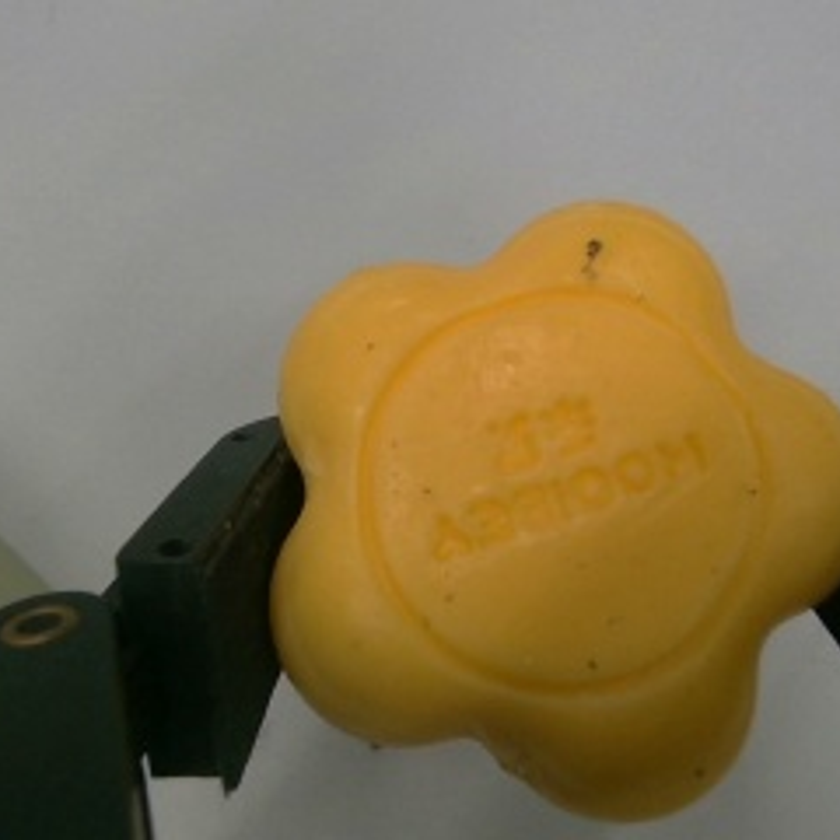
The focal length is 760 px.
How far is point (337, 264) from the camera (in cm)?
15.7
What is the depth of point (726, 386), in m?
0.071
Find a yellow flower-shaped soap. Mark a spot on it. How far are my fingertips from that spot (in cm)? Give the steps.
Where the fingertips would meet: at (537, 470), depth ≈ 11.4 cm
Yellow flower-shaped soap: at (593, 498), depth ≈ 6.8 cm
Forward = object depth − fingertip depth = 6.8 − 11.4 = -4.6 cm
Right of the fingertips ≈ 0.1 cm
Down from the fingertips ≈ 0.0 cm
Total distance = √(forward² + right² + down²) = √((-4.6)² + 0.1² + 0.0²) = 4.6 cm
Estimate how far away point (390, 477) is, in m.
0.070
